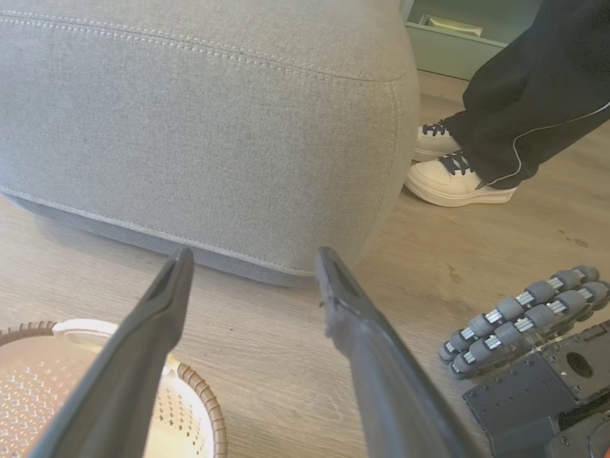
depth of the point at (x=51, y=395)
(1) 90.5 cm
(2) 50.6 cm
(3) 28.3 cm
(3) 28.3 cm

The point at (x=78, y=152) and the point at (x=515, y=52): which is further from the camera?
(1) the point at (x=78, y=152)
(2) the point at (x=515, y=52)
(2) the point at (x=515, y=52)

What depth does the camera see the point at (x=483, y=86) at?
(1) 69.1 cm
(2) 137.6 cm
(1) 69.1 cm

Tell me the distance from the viewpoint to the point at (x=514, y=221).
(1) 55.9 cm
(2) 39.3 cm
(3) 79.4 cm
(3) 79.4 cm

Estimate how far from the lens the point at (x=415, y=255) is.
(1) 99.5 cm
(2) 41.1 cm
(3) 63.9 cm
(4) 154.9 cm
(3) 63.9 cm

Depth of the point at (x=254, y=422) from the viewer?
(1) 8.9 cm
(2) 74.0 cm
(3) 36.5 cm
(4) 18.1 cm
(3) 36.5 cm

Any idea how far the point at (x=515, y=52) is from the point at (x=78, y=152)?
(1) 47.9 cm
(2) 76.5 cm
(2) 76.5 cm

Let me check the distance from the point at (x=51, y=395) to the point at (x=254, y=422).
(1) 38.6 cm
(2) 22.0 cm
(3) 12.6 cm
(4) 67.6 cm
(2) 22.0 cm

